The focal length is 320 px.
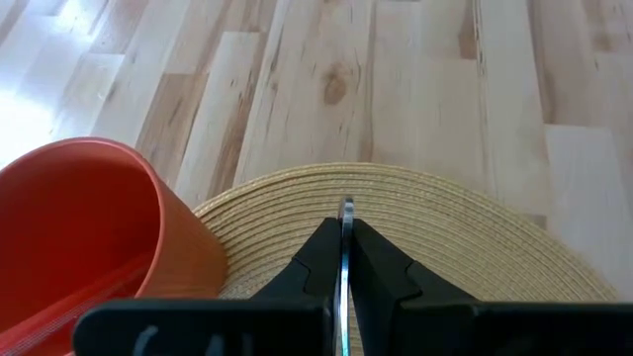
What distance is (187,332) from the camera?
0.115 feet

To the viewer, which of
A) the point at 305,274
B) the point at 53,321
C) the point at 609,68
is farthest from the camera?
the point at 609,68

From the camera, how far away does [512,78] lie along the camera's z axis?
0.836ft

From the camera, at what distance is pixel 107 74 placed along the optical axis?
29.1 cm

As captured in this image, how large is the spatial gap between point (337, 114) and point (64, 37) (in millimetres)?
288

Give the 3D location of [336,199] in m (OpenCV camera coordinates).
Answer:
(0.013, 0.013, 0.223)

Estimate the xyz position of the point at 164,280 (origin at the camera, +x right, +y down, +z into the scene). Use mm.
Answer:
(-57, 37, 119)

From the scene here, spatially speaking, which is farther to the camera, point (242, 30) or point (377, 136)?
point (242, 30)

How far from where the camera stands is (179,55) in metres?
0.293

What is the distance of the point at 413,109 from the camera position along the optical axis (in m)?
0.251

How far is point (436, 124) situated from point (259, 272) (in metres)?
0.169

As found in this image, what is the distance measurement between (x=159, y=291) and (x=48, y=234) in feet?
0.256

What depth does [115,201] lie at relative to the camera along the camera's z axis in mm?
159

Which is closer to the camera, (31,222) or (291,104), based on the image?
(31,222)

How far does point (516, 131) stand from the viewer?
237mm

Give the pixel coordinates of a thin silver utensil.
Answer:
(347,210)

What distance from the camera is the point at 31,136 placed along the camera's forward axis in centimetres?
27.2

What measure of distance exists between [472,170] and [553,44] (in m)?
0.141
